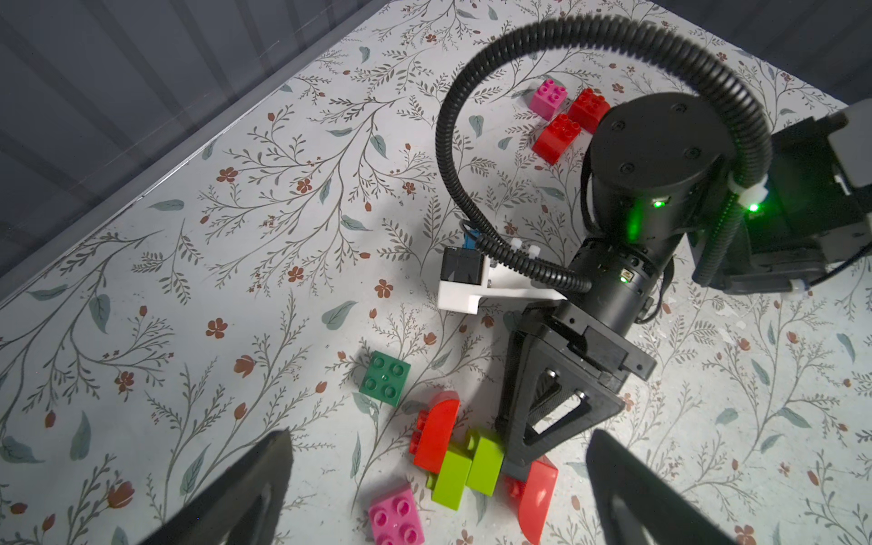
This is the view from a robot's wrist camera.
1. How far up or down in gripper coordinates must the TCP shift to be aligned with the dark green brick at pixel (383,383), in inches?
down: 3.6
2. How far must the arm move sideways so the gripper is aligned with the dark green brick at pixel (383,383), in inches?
left: 1.6
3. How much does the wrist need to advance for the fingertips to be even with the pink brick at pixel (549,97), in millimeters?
347
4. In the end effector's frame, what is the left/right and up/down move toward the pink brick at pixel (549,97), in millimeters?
right: 137 and up: 97
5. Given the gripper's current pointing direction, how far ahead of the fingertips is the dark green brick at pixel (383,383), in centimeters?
11.3
